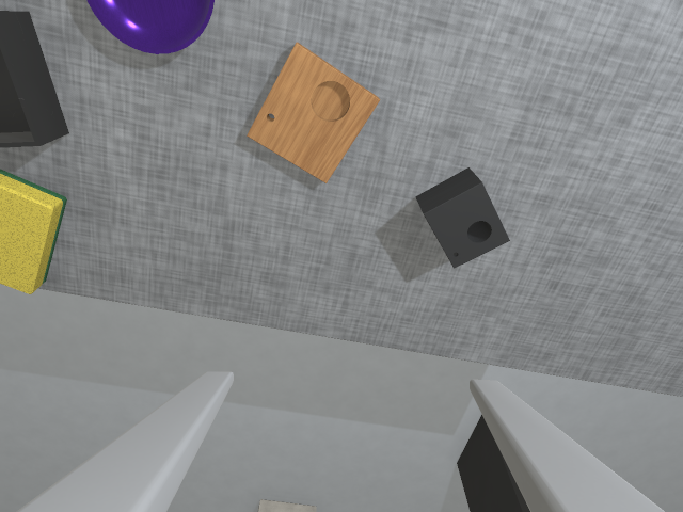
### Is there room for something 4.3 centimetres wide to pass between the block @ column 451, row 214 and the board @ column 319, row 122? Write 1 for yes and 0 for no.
1

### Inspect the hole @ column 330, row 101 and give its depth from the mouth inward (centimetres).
0.7

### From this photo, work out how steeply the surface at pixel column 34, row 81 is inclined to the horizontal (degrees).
90

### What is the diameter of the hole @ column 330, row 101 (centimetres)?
3.2

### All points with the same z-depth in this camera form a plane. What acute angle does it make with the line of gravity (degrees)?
62

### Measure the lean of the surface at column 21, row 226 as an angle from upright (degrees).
90

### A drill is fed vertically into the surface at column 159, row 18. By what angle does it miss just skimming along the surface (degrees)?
87

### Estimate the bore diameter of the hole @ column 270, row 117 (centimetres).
0.7

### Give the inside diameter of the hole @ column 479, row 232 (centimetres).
2.1

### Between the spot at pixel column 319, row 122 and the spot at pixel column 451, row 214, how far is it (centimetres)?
13.7

